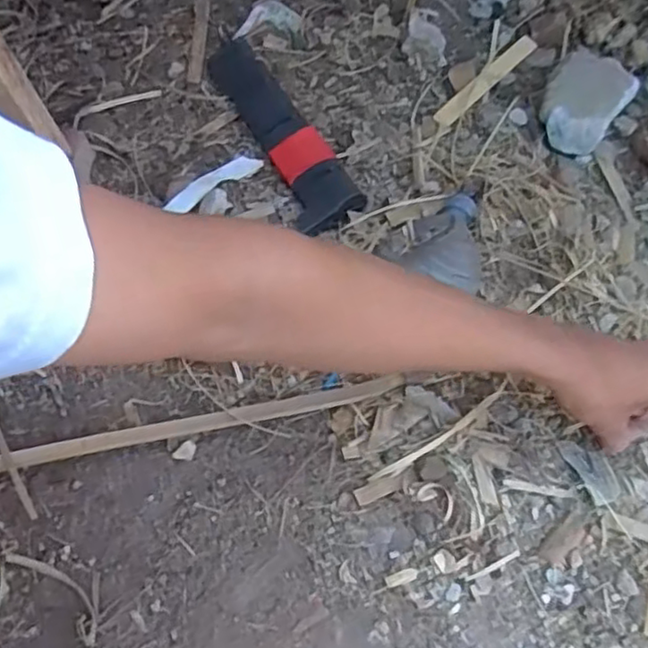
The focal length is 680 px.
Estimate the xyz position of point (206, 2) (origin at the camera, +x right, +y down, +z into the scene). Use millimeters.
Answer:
(-153, -417, 877)

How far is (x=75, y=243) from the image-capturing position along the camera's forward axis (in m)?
0.24

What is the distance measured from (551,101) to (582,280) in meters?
0.23

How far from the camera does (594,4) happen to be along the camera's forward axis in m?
0.86

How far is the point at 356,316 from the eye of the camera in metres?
0.37

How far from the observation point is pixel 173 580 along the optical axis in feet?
1.77

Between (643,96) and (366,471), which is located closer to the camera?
(366,471)

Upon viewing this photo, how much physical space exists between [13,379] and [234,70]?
436 mm

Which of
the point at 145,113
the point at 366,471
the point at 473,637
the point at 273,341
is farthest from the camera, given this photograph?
the point at 145,113

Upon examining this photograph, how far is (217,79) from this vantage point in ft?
2.65

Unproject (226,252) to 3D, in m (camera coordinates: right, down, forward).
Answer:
(-0.044, -0.032, 0.306)

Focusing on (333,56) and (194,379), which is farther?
(333,56)

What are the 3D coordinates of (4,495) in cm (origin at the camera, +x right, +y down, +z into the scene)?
(-27.3, 14.7, 57.8)

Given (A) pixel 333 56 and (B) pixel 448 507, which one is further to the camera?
(A) pixel 333 56

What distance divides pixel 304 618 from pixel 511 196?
458 mm

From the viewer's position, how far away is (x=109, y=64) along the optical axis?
0.82 m

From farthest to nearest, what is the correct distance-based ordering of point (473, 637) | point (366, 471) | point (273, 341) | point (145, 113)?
point (145, 113) → point (366, 471) → point (473, 637) → point (273, 341)

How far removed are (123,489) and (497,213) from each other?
0.45 meters

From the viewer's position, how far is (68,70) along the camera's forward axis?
2.664ft

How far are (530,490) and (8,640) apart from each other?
43.0cm

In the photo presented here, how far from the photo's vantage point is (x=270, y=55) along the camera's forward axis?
0.83m

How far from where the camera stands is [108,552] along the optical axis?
1.815 ft

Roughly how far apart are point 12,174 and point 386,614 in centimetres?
42.9
